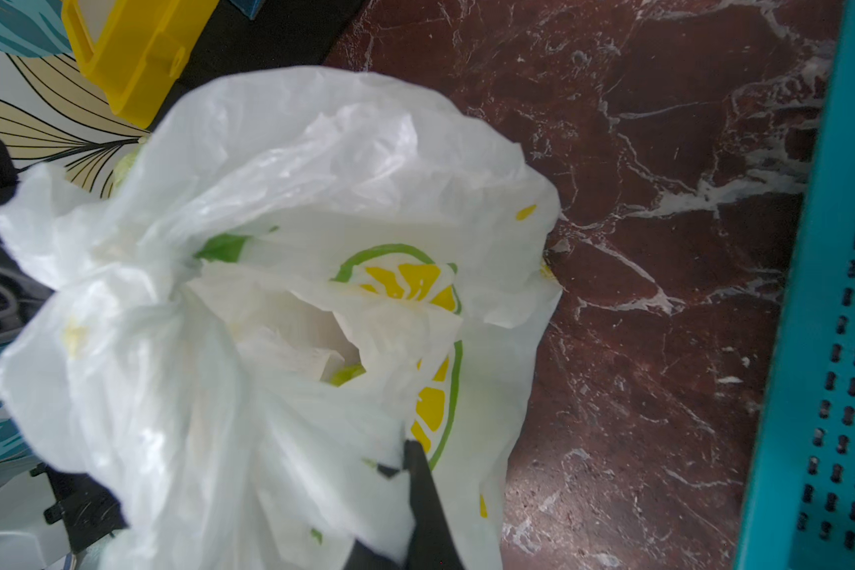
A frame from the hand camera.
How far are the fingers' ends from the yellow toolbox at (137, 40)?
382 mm

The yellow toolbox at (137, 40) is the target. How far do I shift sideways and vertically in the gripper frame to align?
left by 231 mm / up by 123 mm

